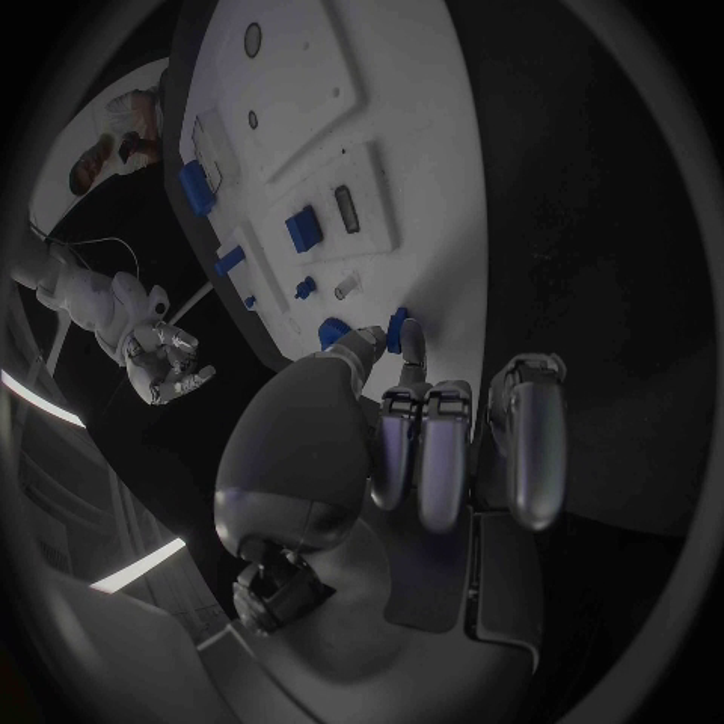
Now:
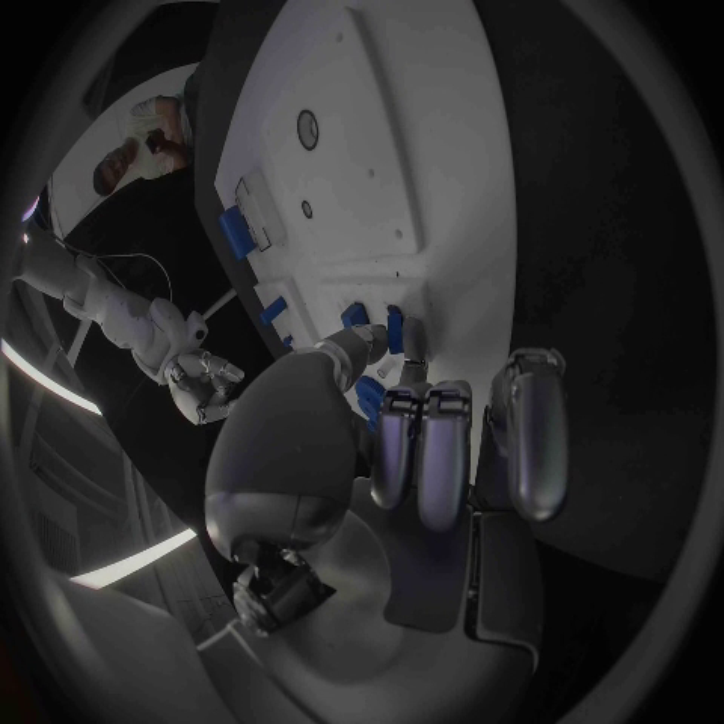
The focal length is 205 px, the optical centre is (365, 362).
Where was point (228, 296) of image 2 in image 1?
[205, 289]
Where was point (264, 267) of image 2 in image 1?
[223, 220]
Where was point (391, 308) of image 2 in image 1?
[338, 191]
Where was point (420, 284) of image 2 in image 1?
[365, 143]
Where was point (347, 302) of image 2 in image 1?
[296, 213]
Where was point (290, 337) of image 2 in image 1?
[252, 297]
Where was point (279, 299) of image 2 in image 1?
[237, 249]
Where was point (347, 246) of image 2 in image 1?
[290, 139]
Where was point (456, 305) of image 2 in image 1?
[412, 161]
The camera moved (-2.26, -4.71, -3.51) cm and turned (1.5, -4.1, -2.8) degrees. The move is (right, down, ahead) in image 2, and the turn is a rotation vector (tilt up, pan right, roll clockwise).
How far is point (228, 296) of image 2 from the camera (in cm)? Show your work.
In image 1: (205, 289)
Lens distortion: too large to triangulate
Depth by eye ≈ 122.0 cm
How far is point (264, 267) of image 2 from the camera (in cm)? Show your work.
In image 1: (223, 220)
Lens distortion: too large to triangulate
Depth by eye ≈ 28.2 cm
